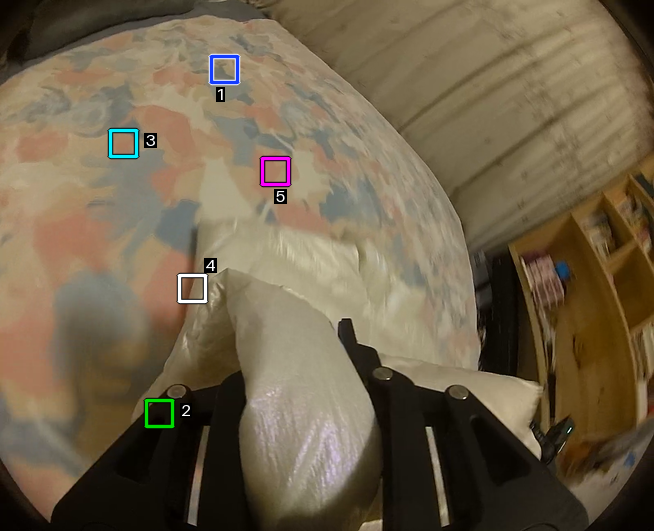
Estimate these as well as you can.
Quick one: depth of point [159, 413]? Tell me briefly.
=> About 2.1 inches from the camera.
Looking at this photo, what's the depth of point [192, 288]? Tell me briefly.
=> 10.8 inches.
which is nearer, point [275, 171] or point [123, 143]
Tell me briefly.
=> Point [123, 143], it seems.
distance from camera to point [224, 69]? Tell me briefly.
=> 18.3 inches from the camera.
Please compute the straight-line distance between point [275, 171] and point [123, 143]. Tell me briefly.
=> Just about 11.8 inches.
